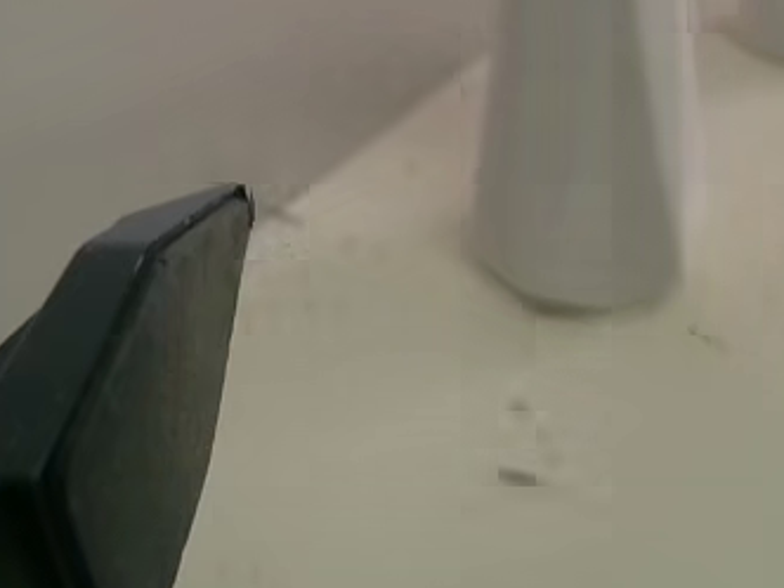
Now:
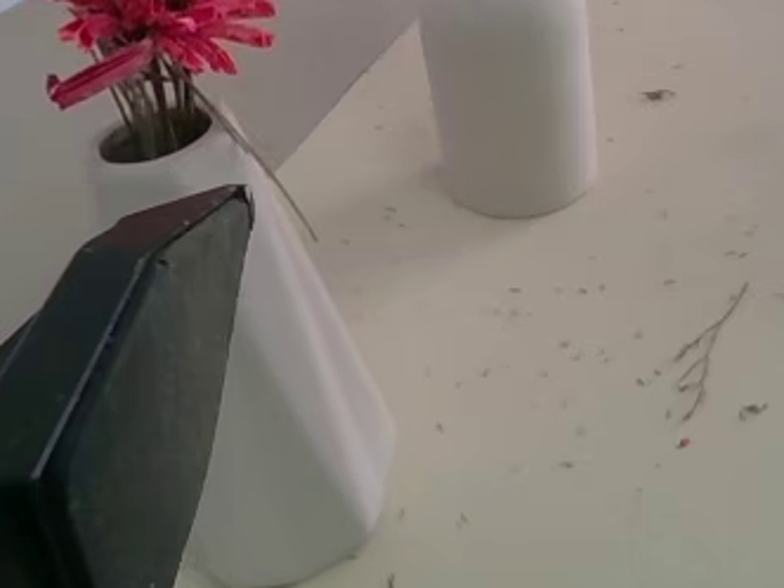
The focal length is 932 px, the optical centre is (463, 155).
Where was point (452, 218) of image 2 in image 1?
[742, 58]
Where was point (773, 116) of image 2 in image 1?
out of view
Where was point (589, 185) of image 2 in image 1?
out of view
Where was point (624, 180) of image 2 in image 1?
out of view
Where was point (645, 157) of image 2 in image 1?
out of view
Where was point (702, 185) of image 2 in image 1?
out of view
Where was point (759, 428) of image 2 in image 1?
out of view
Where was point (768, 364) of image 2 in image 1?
out of view
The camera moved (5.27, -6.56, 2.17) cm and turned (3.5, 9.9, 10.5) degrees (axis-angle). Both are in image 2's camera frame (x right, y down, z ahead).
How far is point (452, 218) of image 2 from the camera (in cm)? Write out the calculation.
In image 1: (742, 58)
Lens distortion: small
Corrected for the turn = (742, 58) rotated by (-3.5, -9.9, -10.5) degrees = (557, 85)
Shift in y = 85 - 218 = -133 px
Pixels from centre = 85 - 155 = -70 px
Depth = (focal length × move down - pixels from centre × move ahead) / shift = (932 × (-6.56) - (-70) × 2.17) / (-133) = (-6113.92 - (-151.9)) / (-133) = -5962.02 / (-133) = 44.8 cm
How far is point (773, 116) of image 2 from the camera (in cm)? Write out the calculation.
In image 1: out of view, so can't triangulate
Depth ≈ 48.2 cm
